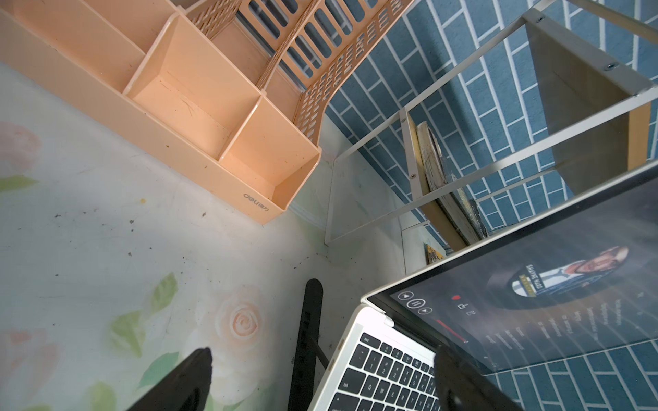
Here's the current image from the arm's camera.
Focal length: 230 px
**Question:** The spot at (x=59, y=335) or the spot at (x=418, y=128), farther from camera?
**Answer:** spot at (x=418, y=128)

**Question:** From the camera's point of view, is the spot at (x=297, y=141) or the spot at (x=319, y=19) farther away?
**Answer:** spot at (x=319, y=19)

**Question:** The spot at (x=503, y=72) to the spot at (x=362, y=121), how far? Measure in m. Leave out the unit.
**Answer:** 0.285

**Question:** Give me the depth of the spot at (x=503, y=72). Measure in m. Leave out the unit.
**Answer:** 0.456

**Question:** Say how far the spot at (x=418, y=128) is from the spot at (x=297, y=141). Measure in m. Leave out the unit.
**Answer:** 0.238

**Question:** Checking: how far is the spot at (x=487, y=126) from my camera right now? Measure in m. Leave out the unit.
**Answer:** 0.537

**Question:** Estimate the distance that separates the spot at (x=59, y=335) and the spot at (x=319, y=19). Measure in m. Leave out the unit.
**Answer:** 0.461

